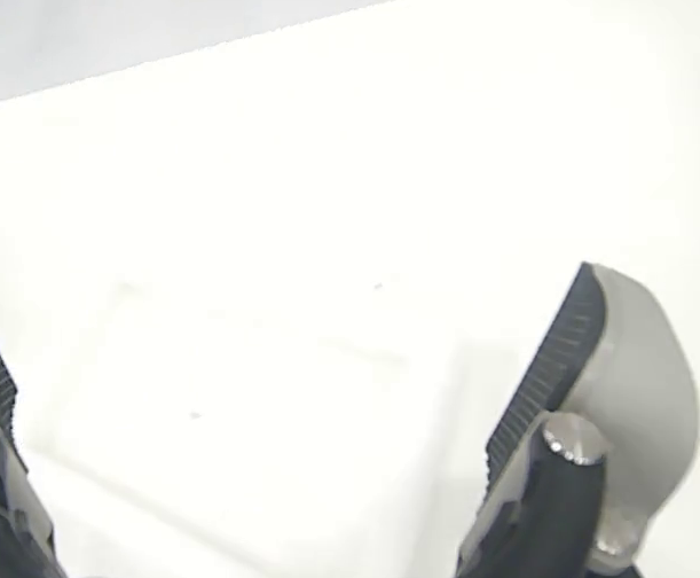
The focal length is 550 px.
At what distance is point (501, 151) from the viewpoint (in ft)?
1.186

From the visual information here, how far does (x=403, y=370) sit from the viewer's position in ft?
1.022

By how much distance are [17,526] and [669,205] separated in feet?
1.099

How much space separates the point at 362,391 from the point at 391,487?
5.2 cm

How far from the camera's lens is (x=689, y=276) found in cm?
29.9

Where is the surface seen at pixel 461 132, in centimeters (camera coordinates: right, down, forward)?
(7.4, -10.3, 37.7)

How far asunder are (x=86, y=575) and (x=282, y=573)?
0.123 m

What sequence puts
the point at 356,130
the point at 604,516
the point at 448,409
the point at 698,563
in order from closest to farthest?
1. the point at 604,516
2. the point at 698,563
3. the point at 448,409
4. the point at 356,130

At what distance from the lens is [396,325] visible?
0.325 m

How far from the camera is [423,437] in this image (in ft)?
0.961

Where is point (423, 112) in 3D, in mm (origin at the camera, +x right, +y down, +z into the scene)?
(53, -123, 392)

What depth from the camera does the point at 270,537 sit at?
0.282m

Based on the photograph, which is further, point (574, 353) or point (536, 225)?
point (536, 225)

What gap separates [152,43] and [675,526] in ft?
5.859

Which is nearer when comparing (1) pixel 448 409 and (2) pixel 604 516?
(2) pixel 604 516

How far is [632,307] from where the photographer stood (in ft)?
0.324

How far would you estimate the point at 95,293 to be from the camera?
15.61 inches

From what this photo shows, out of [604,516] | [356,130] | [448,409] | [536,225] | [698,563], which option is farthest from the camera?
[356,130]

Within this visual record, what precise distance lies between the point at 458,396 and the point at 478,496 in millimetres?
48

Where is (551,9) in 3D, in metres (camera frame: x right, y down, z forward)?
(0.141, -0.195, 0.404)

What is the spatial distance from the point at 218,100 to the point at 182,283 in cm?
17.6

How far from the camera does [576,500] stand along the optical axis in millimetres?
81

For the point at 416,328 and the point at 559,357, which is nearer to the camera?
the point at 559,357
